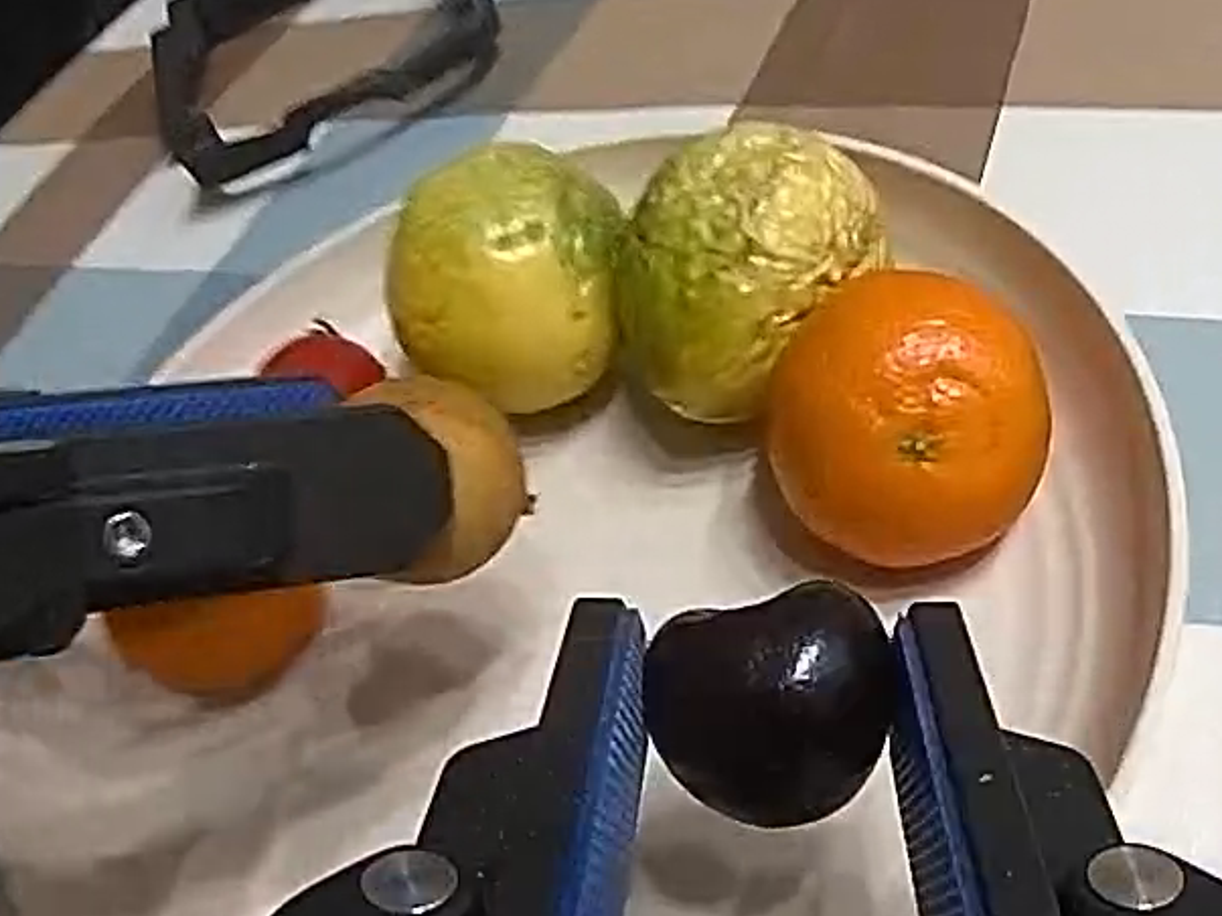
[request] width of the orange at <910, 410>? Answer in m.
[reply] 0.041
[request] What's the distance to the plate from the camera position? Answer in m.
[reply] 0.180
